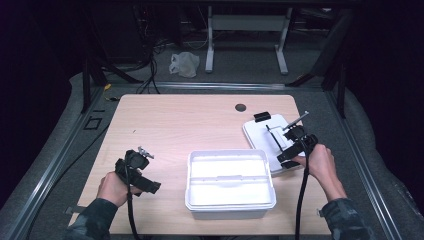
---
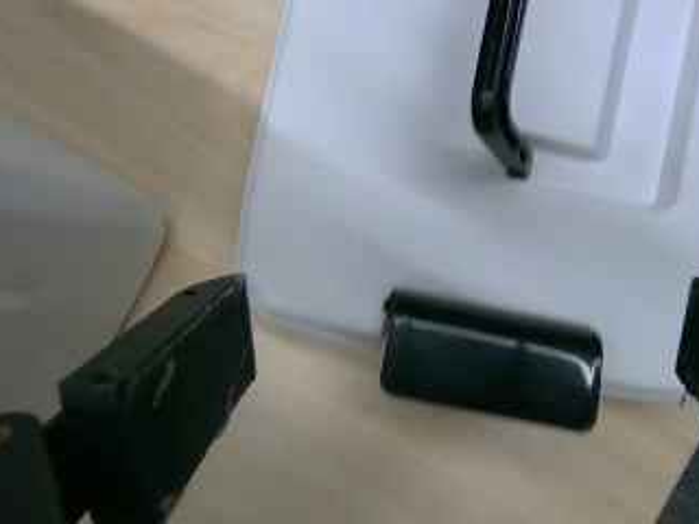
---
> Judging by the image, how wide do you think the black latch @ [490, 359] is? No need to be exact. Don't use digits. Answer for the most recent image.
Twenty-nine millimetres
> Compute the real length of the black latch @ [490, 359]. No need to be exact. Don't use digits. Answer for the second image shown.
Sixty-six millimetres
